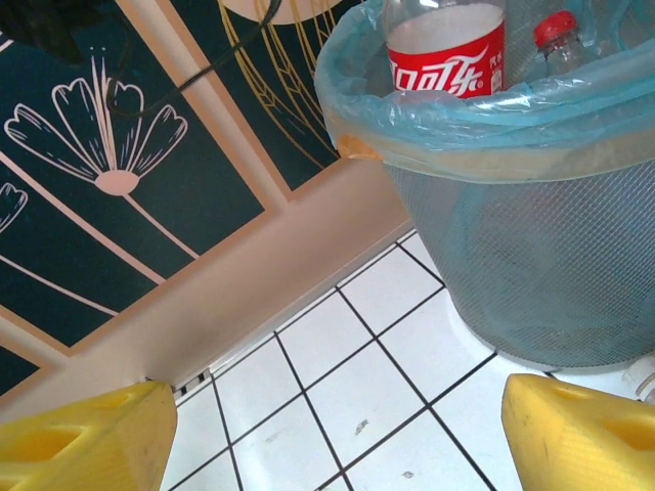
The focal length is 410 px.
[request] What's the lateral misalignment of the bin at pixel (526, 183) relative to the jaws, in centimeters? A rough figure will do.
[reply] About 9 cm right, I think.
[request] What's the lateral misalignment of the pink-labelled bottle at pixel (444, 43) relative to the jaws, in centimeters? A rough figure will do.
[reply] About 6 cm right, I think.
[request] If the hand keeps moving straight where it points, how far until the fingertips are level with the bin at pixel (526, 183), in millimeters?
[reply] Something like 114 mm.
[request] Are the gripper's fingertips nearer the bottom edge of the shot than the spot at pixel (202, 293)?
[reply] Yes.
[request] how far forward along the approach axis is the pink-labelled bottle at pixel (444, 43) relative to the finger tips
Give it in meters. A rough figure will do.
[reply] About 0.16 m.
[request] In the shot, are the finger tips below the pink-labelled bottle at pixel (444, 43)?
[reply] Yes.
